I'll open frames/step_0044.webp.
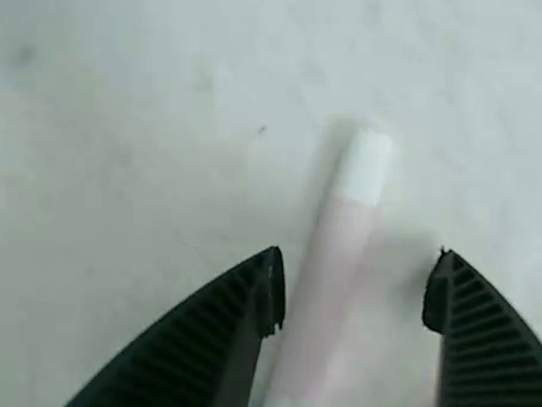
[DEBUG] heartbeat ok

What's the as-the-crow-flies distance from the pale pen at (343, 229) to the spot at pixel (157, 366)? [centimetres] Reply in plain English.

About 6.5 cm, straight-line.

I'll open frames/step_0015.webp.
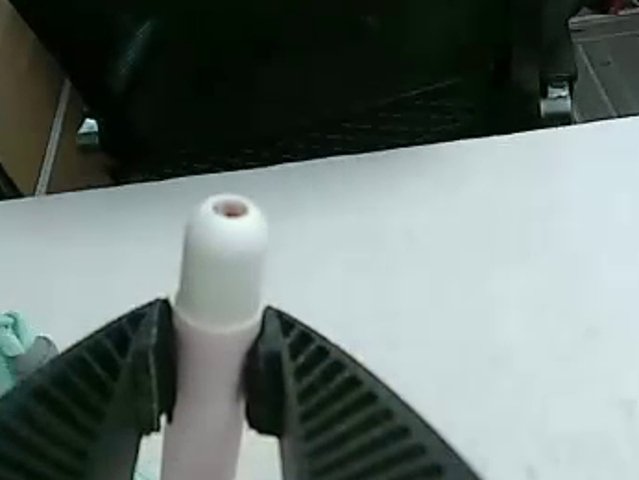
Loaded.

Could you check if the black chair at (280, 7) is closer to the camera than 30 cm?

No.

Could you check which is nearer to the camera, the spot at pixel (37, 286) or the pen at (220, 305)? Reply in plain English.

the pen at (220, 305)

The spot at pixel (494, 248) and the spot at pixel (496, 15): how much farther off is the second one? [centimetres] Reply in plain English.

Around 12.8 cm, I think.

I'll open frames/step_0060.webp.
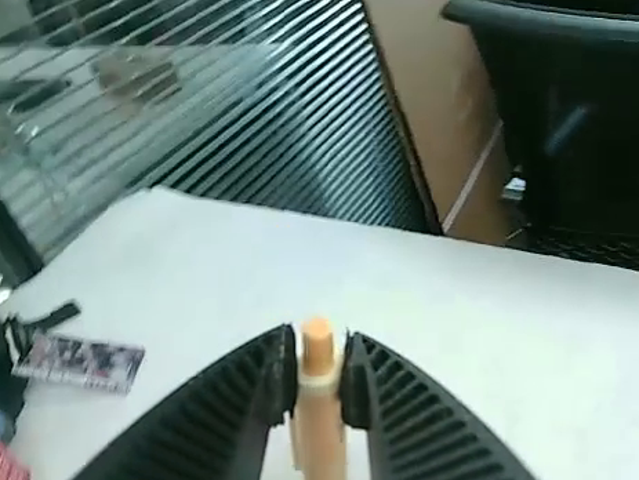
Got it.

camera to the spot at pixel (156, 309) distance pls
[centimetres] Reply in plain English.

About 61.8 cm.

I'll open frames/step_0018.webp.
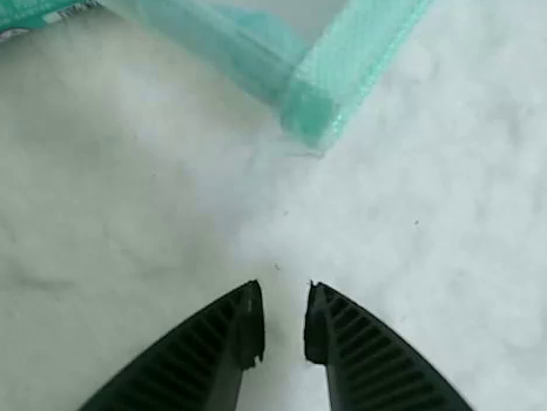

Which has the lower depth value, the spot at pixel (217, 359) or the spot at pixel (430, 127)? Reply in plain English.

The spot at pixel (217, 359) is closer to the camera.

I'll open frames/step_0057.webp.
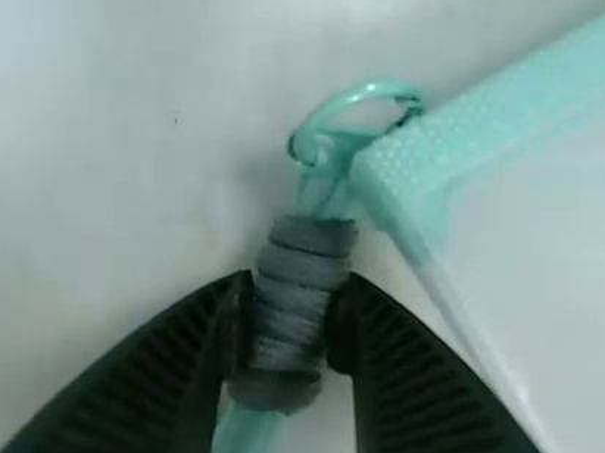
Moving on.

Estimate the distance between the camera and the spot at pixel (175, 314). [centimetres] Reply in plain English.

11.7 cm or so.

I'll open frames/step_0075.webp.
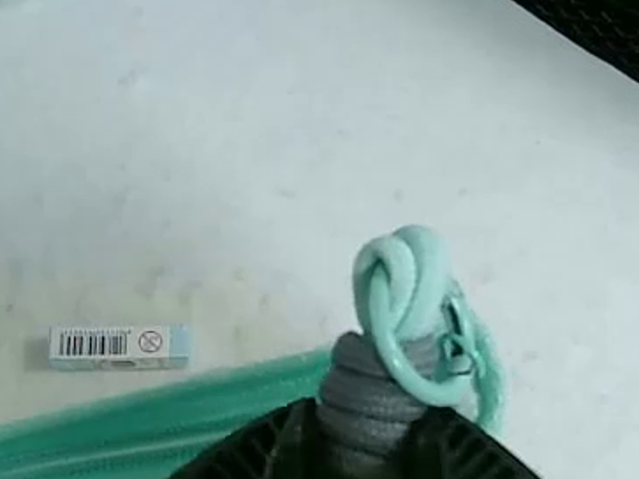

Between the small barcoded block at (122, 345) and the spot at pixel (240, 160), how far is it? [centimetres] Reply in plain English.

The distance is about 12.2 cm.

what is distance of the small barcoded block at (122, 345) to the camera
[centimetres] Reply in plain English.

Its depth is about 35.2 cm.

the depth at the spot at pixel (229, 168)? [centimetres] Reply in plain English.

Estimated at 42.2 cm.

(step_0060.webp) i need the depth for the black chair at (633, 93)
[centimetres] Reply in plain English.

Estimated at 49.4 cm.

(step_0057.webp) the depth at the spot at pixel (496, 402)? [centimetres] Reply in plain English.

About 9.6 cm from the camera.

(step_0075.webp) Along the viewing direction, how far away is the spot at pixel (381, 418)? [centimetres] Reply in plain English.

About 13.1 cm from the camera.

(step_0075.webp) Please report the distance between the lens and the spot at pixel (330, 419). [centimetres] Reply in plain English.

The camera is 13.4 cm from the spot at pixel (330, 419).

